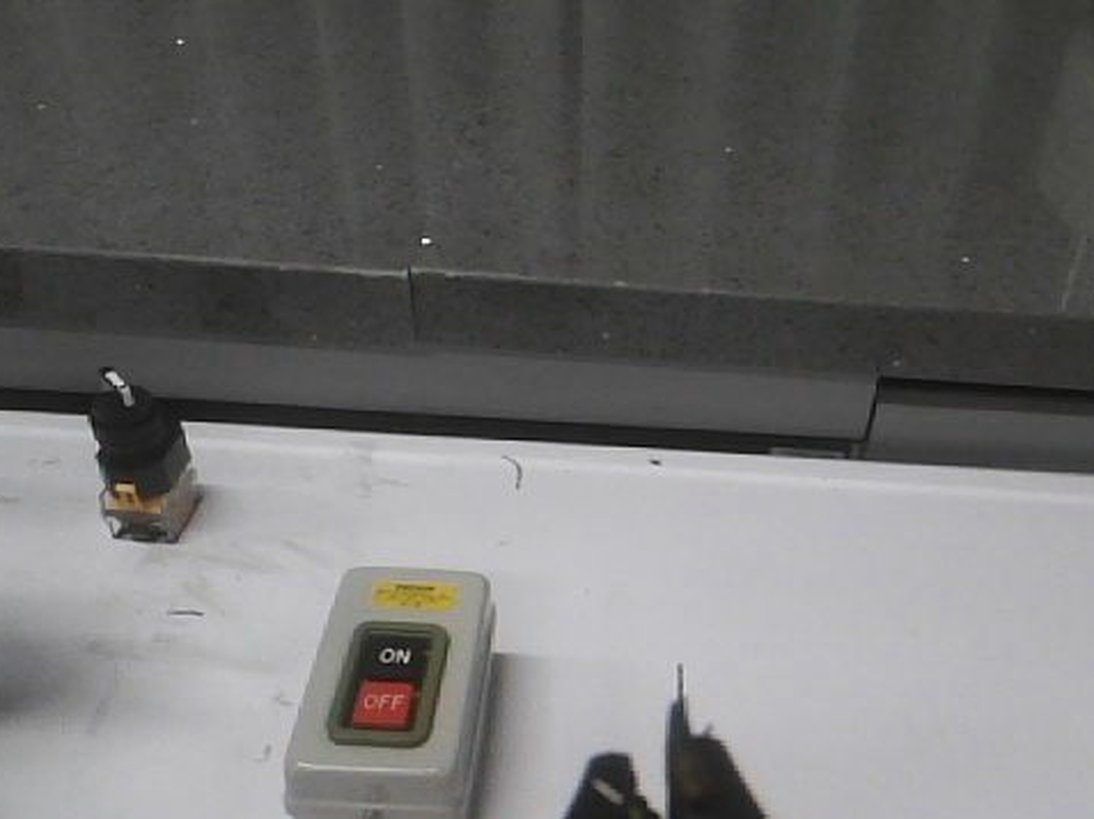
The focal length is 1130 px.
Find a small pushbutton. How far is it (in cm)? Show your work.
Pixel: (138, 457)
Edges: (135, 387), (155, 539)
Span in the image = √((155 - 135)² + (539 - 387)²) = 153 px
True span ≈ 6.9 cm
Depth = focal length × true span / span in the image = 1130 × 6.9 / 153 = 51.0 cm
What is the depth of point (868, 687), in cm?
46.1
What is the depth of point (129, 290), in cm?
51.5
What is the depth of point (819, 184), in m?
0.600
